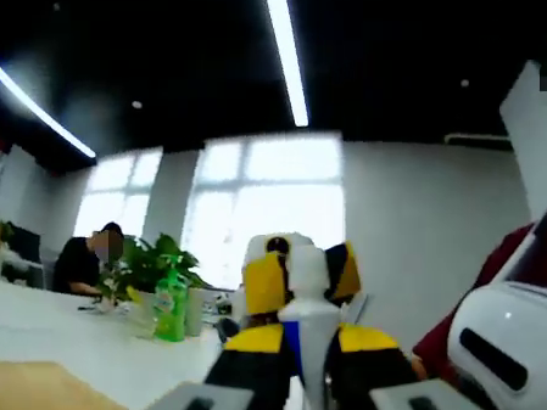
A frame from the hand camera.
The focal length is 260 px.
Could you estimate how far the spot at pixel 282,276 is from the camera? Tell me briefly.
Close to 0.12 meters.
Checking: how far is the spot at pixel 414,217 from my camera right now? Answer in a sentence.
The depth is 2.21 meters.
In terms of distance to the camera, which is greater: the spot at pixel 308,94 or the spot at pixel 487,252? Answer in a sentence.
The spot at pixel 308,94 is the more distant one.
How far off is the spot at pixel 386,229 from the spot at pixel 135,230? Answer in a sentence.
I'd say 2.96 meters.
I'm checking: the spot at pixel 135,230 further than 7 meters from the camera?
No.
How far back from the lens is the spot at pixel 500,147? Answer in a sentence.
It's 2.20 meters away.
